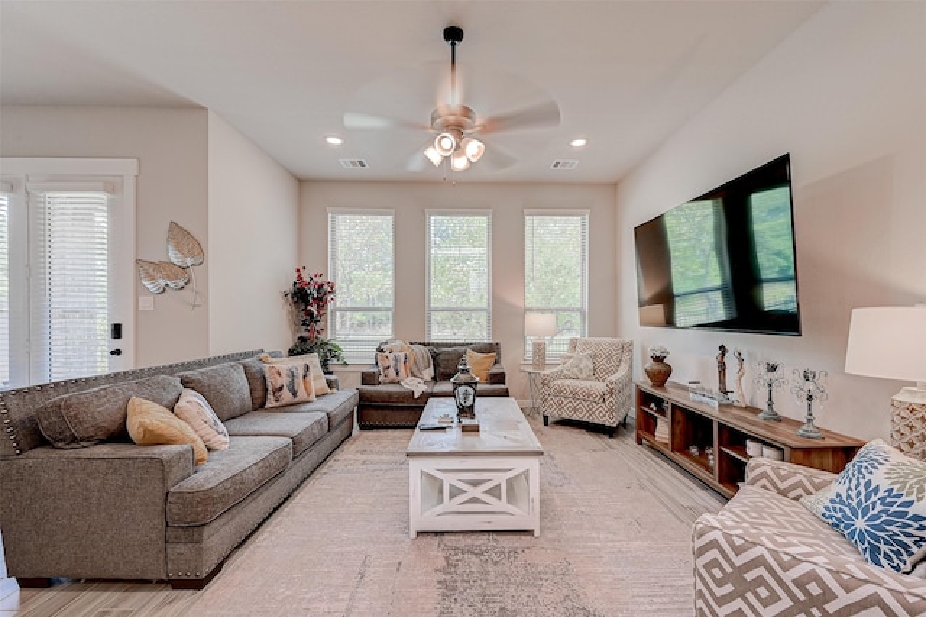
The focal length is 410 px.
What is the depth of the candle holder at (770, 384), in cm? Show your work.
Endpoints: (772, 360), (768, 420)
Actual size: about 38.6 cm
Size in pixels = sqrt((772 - 768)^2 + (420 - 360)^2) = 60 px
Distance from the camera = focal length * actual size / size in pixels = 410 * 38.6 / 60 = 263.8 cm
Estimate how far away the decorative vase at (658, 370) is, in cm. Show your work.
Endpoints: (657, 357), (657, 387)
Actual size: about 27.1 cm
Size in pixels = 387 - 357 = 30 px
Distance from the camera = focal length * actual size / size in pixels = 410 * 27.1 / 30 = 370.4 cm
